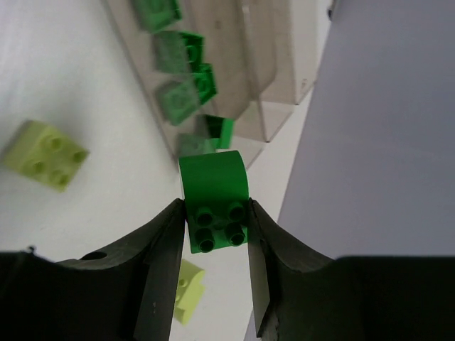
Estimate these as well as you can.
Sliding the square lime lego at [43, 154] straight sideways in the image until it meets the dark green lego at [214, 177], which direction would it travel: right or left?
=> right
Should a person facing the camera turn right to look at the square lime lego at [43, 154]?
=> yes
